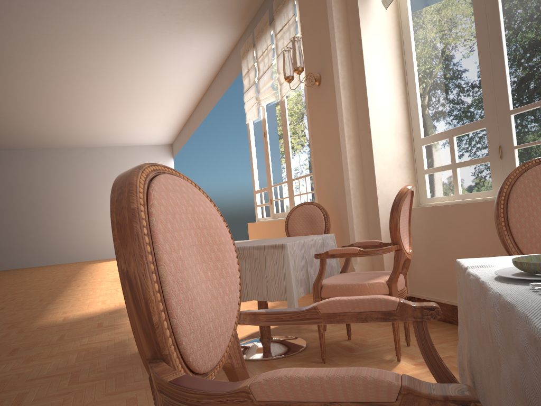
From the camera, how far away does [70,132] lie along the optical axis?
46.2ft

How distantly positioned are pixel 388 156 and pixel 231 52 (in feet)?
19.5

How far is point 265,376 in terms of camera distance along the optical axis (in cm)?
56

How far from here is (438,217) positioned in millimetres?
3185

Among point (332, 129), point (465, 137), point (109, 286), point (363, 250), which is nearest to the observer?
point (363, 250)

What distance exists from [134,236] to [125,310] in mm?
4669

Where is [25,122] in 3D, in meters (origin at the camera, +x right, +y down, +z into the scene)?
(-6.51, -2.28, 12.43)

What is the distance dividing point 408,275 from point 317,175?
1.17m

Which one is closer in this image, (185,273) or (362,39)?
(185,273)

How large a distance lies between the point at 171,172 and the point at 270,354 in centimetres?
209

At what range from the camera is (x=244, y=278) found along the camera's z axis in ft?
8.47

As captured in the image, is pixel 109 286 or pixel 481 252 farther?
pixel 109 286

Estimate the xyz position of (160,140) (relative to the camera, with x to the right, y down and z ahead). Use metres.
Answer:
(-3.90, -2.42, 16.57)

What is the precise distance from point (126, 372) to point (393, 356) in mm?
1542

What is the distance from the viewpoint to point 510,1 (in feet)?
8.79

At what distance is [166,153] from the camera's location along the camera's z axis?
57.3 feet

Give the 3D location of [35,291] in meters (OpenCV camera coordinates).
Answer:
(-3.91, 1.38, 7.80)

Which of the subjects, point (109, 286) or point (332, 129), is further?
point (109, 286)

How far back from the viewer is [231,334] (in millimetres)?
919

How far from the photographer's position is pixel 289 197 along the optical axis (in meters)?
6.21

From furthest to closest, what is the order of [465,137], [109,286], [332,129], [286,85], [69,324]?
[109,286], [286,85], [69,324], [332,129], [465,137]

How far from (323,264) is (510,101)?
1465 mm

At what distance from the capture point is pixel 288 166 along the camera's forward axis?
6150 mm
